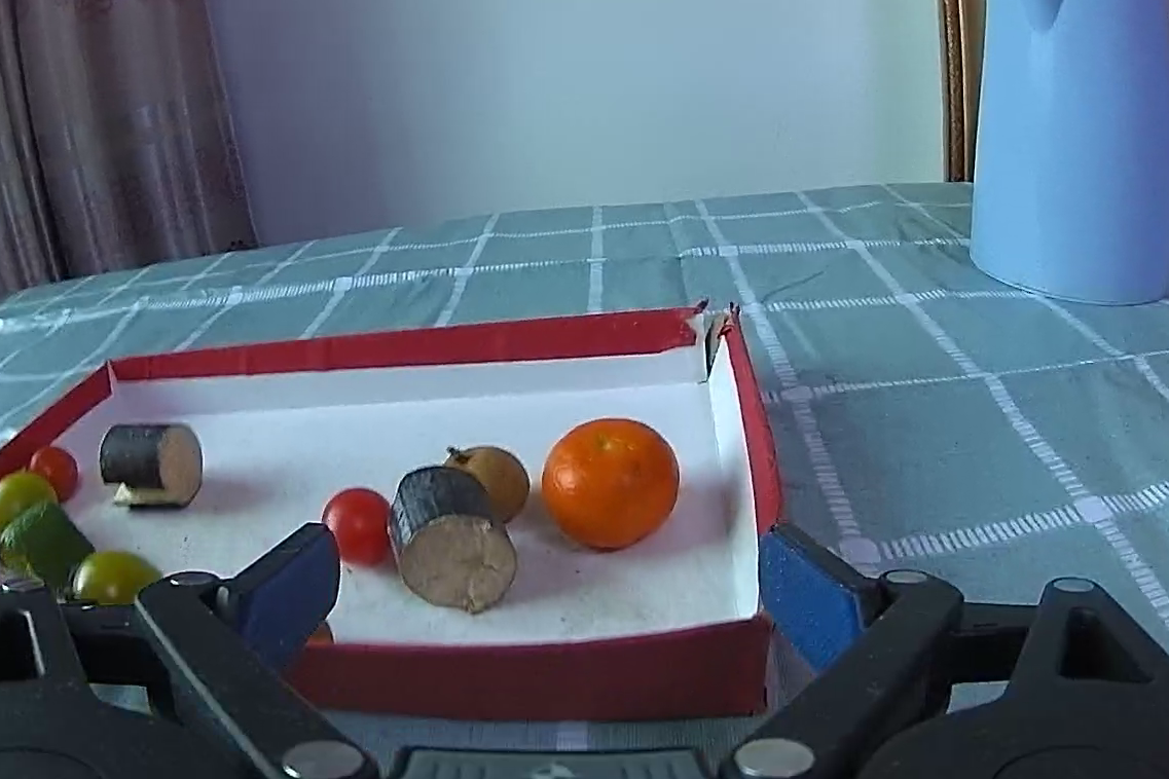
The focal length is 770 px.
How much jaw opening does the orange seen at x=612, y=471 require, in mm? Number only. 43
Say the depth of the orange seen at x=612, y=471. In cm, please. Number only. 23.5
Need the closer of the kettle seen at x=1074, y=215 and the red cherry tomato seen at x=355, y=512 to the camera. red cherry tomato
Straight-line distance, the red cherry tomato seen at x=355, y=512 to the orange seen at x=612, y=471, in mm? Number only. 86
